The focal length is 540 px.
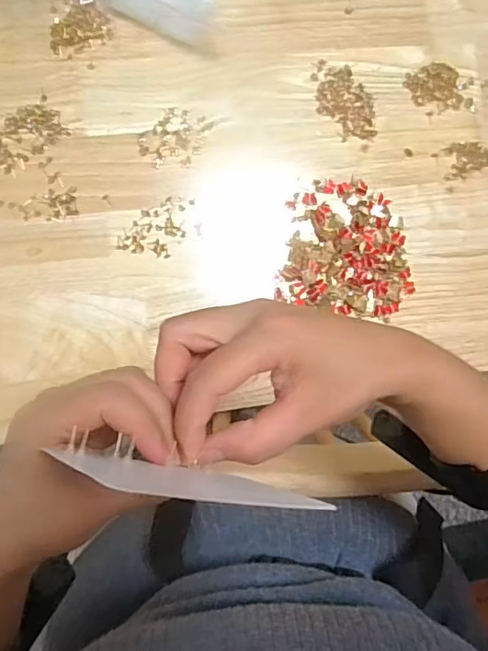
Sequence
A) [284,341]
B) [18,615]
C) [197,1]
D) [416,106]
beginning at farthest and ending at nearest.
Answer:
1. [416,106]
2. [197,1]
3. [18,615]
4. [284,341]

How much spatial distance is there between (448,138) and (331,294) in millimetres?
227

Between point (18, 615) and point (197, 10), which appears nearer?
point (18, 615)

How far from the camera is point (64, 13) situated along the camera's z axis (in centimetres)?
54.6

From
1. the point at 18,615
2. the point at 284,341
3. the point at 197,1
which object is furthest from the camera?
the point at 197,1

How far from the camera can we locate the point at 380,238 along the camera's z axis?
586mm

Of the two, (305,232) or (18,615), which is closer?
(18,615)

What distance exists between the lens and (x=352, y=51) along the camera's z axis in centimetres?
59.3

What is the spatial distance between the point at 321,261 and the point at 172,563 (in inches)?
12.99

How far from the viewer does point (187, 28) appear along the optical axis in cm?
54.8

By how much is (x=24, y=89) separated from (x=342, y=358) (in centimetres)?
46.9

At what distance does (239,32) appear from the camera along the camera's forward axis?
22.28 inches

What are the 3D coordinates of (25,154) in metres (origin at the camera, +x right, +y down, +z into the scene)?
(-0.220, -0.174, 0.544)

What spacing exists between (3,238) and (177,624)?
1.332 ft

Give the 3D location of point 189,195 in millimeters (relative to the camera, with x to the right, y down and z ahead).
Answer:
(-56, -137, 561)

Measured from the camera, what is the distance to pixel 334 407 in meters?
0.259

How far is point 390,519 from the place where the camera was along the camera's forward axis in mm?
456

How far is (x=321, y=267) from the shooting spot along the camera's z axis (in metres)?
0.572

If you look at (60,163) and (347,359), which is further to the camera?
(60,163)

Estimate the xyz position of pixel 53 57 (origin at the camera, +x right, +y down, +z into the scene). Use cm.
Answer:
(-19.4, -27.4, 54.7)

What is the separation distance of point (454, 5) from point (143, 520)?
2.107 feet

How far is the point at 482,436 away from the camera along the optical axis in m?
0.282

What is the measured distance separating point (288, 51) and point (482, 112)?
0.773 feet
